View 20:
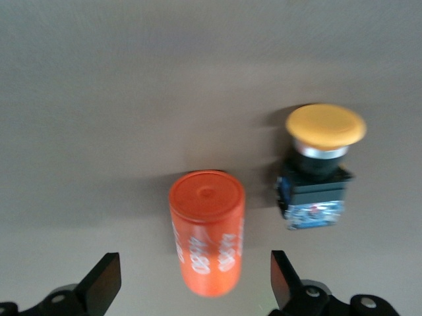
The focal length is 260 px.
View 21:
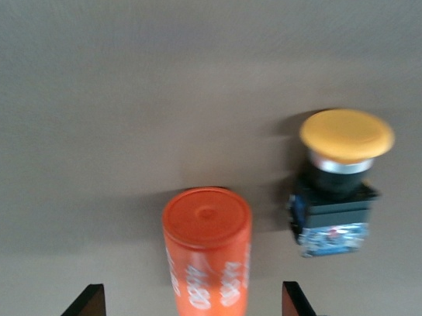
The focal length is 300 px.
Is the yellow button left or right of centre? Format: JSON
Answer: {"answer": "right"}
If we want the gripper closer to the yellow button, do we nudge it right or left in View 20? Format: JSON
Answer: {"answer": "right"}
